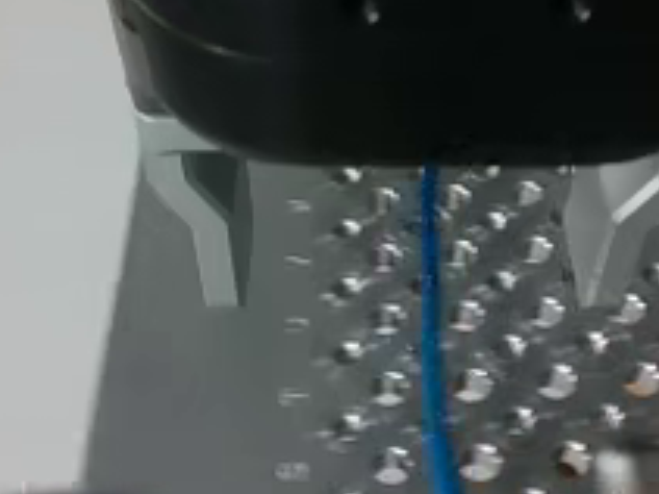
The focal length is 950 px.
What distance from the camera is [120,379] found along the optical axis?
0.779 ft

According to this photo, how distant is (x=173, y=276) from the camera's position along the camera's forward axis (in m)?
0.256

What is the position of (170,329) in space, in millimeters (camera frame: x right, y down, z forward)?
(-41, 21, 245)

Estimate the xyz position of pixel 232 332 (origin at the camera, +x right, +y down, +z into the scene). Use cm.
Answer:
(-2.5, 2.2, 24.3)

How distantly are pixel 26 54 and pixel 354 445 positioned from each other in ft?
0.667

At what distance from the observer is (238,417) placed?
22.8 centimetres

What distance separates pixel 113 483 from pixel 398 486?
0.215ft

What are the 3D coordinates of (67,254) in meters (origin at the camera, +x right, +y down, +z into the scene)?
(-0.077, 0.002, 0.280)

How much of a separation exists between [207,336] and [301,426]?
36mm

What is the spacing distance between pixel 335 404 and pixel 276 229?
57 mm

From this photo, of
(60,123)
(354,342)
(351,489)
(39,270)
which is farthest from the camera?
(60,123)

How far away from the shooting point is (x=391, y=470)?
0.709 ft

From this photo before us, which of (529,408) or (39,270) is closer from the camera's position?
(529,408)

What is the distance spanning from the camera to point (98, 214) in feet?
0.947

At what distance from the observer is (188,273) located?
0.256 m

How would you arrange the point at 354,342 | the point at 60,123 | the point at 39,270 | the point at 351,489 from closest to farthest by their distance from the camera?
the point at 351,489, the point at 354,342, the point at 39,270, the point at 60,123

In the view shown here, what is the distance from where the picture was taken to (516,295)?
243 millimetres

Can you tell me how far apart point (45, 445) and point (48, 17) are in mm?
183

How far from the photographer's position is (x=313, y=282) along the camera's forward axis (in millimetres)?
251

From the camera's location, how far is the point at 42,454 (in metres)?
0.237

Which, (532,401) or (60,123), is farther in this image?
(60,123)

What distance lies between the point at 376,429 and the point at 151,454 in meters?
0.053
